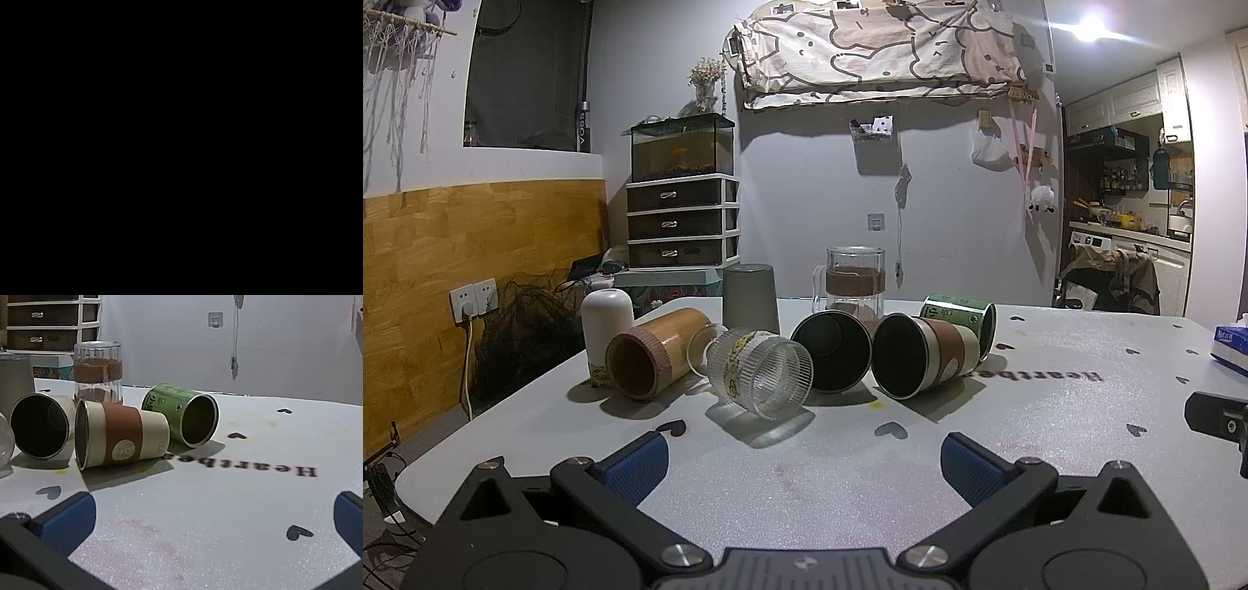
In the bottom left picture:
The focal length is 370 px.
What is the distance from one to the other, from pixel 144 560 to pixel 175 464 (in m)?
0.184

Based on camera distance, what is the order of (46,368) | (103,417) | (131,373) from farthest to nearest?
(131,373), (46,368), (103,417)

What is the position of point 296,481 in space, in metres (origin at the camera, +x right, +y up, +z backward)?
(0.131, -0.047, -0.409)

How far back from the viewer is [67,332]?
1.230 m

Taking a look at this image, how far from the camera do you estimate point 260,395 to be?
1358mm

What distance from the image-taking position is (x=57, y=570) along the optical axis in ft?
0.226

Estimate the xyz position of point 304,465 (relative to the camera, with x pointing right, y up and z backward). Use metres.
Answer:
(0.156, -0.031, -0.450)

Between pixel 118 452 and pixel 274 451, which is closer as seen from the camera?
pixel 118 452

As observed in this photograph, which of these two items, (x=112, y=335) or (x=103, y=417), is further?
(x=112, y=335)

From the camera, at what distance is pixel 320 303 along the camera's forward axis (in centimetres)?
118.5

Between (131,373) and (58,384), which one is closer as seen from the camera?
(58,384)

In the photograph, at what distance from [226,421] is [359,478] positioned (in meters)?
0.258

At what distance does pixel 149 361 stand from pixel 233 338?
34.3 centimetres

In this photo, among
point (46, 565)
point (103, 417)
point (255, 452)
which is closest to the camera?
point (46, 565)

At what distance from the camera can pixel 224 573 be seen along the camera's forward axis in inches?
10.59

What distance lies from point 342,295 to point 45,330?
1087 millimetres

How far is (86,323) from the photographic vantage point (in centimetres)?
129.6

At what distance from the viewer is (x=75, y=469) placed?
42.9 cm

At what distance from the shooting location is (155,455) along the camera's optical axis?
44.6cm

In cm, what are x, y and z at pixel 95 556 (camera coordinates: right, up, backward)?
(-7.0, -9.3, -28.3)

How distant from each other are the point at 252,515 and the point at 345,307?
3.652 ft

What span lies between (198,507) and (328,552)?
13.3 centimetres

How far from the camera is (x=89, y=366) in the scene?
1.684ft
